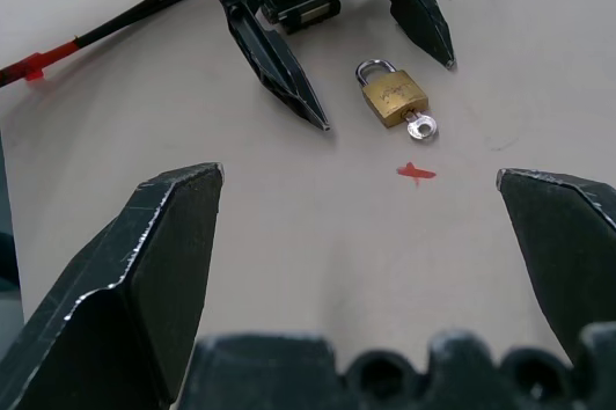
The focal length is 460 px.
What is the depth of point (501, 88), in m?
0.214
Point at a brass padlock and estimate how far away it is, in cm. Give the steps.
Location: (394, 96)
Endpoints: (377, 115), (416, 84)
Size in the image = √((416 − 377)² + (115 − 84)²) = 50 px
Real size ≈ 2.4 cm
Depth = focal length × real size ÷ size in the image = 460 × 2.4 ÷ 50 = 22.1 cm
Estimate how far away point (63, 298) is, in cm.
5.6
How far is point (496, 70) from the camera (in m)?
0.221
